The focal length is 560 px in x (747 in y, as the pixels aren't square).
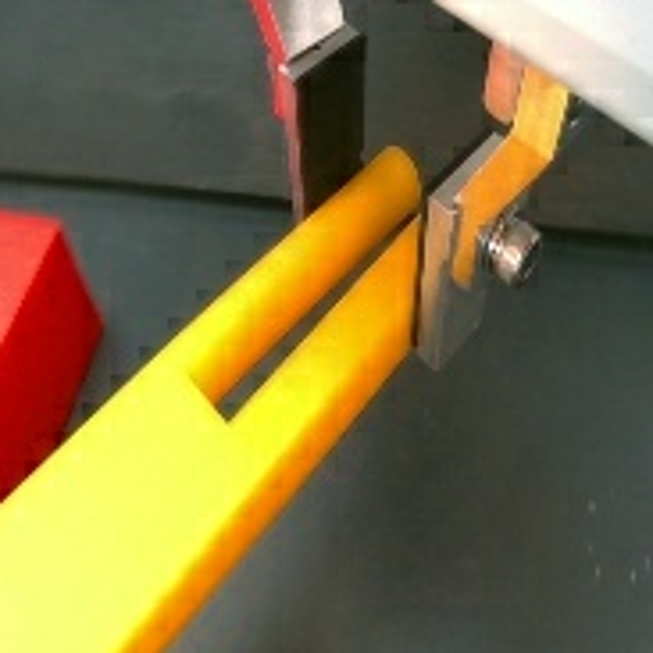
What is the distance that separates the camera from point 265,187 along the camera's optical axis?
0.296 meters

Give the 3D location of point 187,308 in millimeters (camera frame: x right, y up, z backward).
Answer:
(-67, 6, -274)

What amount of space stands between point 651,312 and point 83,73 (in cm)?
30.1

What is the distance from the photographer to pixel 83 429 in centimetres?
11.8

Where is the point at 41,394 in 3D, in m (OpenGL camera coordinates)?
(-0.114, -0.021, -0.228)

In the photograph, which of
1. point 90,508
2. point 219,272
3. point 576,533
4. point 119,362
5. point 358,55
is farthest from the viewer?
point 219,272

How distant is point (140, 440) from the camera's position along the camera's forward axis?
118 millimetres

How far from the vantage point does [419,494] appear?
221 mm

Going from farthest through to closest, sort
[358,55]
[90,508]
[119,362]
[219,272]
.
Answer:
1. [219,272]
2. [119,362]
3. [358,55]
4. [90,508]

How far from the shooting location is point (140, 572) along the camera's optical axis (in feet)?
0.342

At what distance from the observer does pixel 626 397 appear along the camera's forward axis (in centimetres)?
23.7

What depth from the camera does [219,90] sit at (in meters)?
0.293

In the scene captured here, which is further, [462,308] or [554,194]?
[554,194]

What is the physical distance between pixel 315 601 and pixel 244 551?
0.324 feet

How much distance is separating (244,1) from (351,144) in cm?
16.1

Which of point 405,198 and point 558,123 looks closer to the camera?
point 558,123

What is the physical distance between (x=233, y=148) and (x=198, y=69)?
0.111 ft

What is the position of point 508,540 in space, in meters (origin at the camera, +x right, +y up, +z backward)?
(0.071, -0.063, -0.210)

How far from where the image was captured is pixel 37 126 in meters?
0.311

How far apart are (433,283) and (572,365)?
0.497 feet

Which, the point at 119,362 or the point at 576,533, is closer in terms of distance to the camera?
the point at 576,533

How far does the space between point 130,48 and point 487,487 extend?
0.787 ft

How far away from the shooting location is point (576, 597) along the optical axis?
19.8 cm
